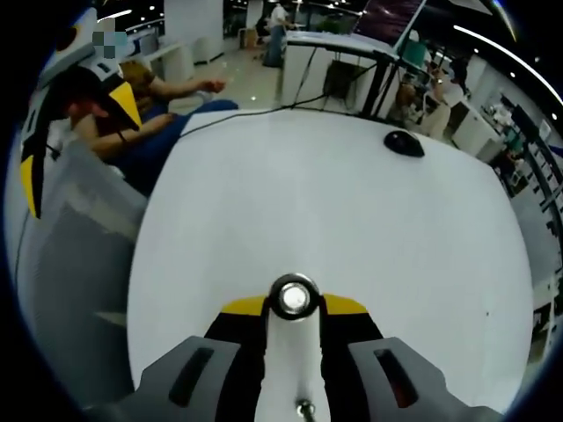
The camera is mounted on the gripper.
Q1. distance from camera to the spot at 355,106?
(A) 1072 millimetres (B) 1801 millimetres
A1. B

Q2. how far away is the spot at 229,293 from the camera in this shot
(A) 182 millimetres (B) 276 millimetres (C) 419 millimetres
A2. A

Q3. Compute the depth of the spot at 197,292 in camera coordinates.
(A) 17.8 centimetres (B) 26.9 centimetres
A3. A

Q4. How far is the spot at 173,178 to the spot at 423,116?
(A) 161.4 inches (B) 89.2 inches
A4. B

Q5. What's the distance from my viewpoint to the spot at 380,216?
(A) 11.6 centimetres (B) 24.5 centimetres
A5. B

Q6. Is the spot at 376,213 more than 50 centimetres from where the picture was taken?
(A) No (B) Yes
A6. A

